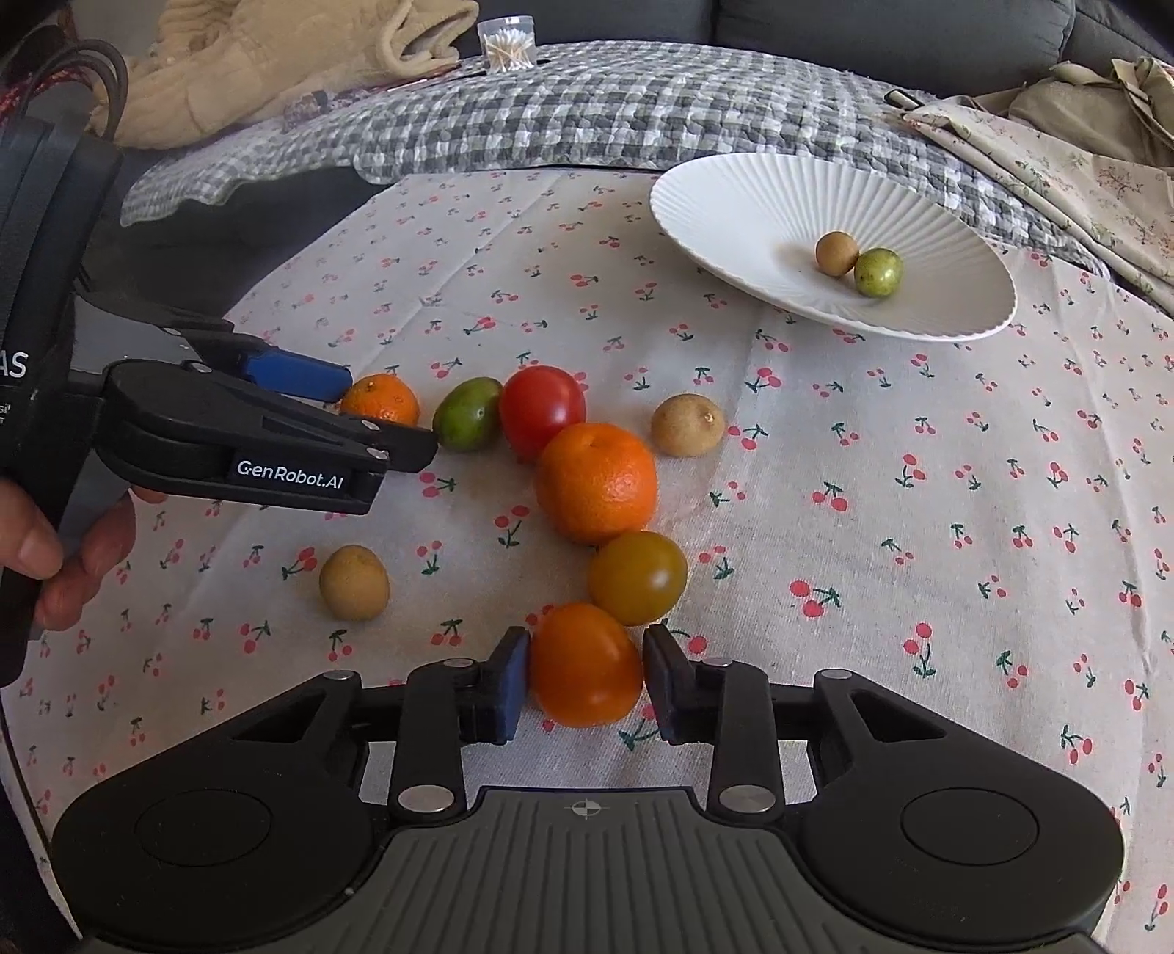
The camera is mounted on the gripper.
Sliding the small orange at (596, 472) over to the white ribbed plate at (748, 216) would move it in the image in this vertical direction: up.
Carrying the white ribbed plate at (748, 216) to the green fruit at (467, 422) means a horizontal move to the left in the frame.
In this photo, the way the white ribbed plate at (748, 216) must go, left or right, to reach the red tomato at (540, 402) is left.
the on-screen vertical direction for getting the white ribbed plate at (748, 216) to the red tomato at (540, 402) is down
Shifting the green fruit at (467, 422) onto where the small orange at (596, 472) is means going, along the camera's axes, 5.3 cm to the right, 2.4 cm down and 4.6 cm back.
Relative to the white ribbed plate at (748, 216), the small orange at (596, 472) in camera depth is closer.
